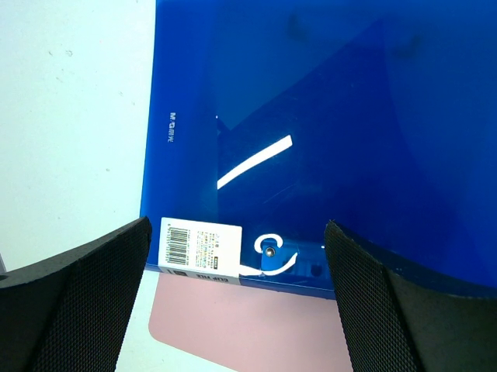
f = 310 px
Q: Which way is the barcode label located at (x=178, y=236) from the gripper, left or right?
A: Left.
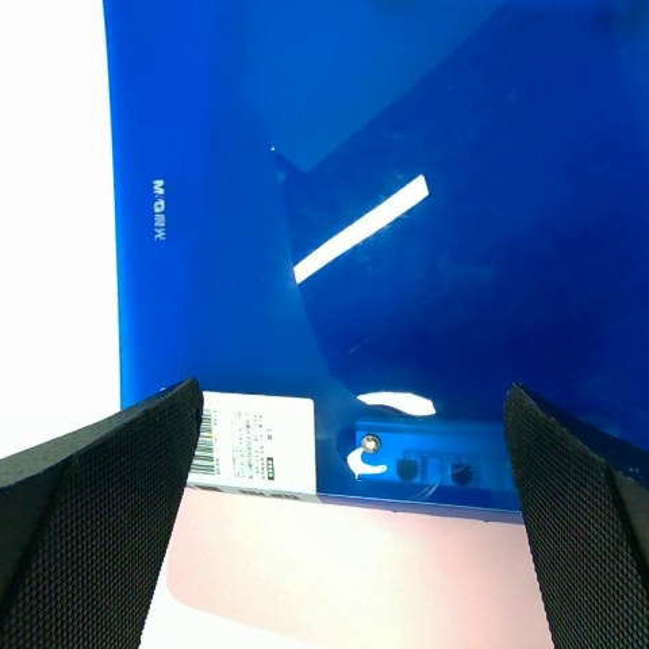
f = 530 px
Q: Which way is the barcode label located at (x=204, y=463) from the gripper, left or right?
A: Left.
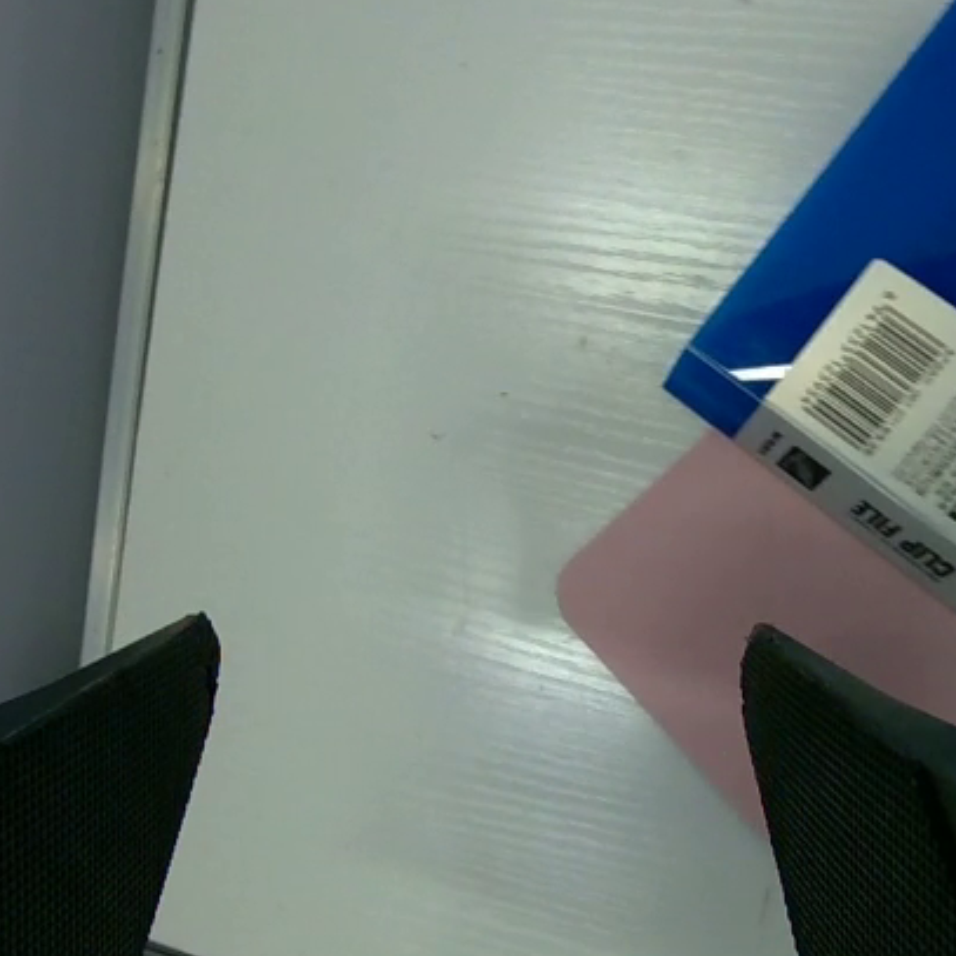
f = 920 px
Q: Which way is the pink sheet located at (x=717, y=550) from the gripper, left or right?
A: Right.
